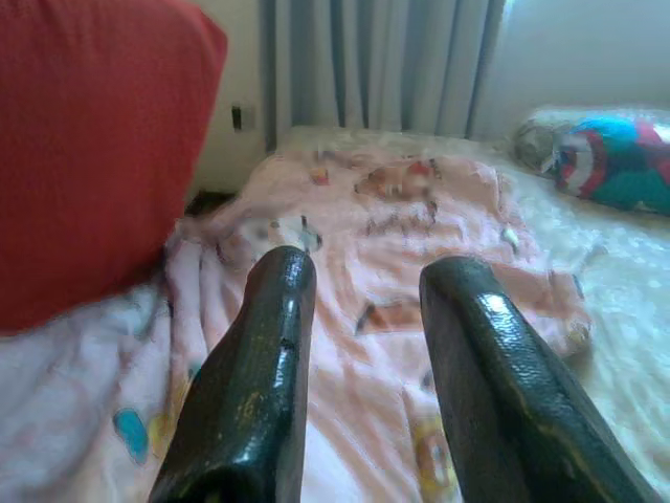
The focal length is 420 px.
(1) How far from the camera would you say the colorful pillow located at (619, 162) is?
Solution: 90.7 centimeters
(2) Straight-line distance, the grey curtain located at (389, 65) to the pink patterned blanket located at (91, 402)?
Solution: 111.6 centimeters
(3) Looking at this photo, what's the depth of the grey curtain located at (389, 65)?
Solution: 118.8 centimeters
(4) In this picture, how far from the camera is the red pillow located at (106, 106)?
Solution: 40.4 centimeters
